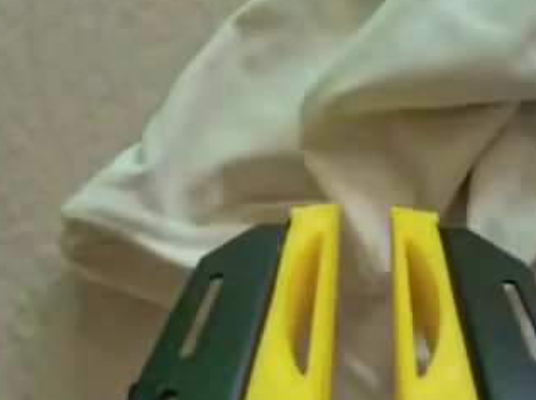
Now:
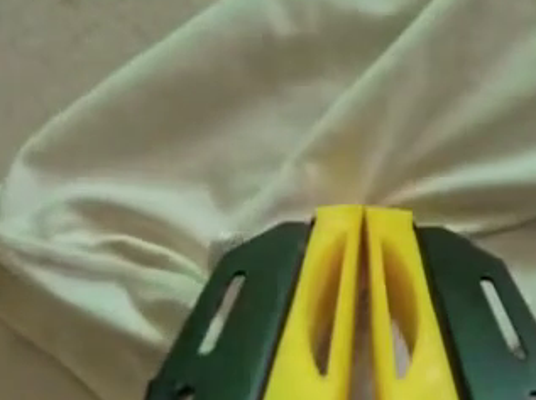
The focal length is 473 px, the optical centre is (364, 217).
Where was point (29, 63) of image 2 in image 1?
[83, 42]
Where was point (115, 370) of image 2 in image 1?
hidden
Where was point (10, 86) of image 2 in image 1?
[67, 67]
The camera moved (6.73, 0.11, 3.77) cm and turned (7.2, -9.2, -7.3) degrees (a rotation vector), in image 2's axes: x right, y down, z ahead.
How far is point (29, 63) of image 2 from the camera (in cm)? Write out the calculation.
Match in image 1: (83, 42)
Lens distortion: too large to triangulate
Depth by eye: about 18.4 cm
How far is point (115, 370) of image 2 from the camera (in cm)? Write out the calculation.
Match in image 1: hidden, so can't triangulate
Depth by eye: about 15.6 cm
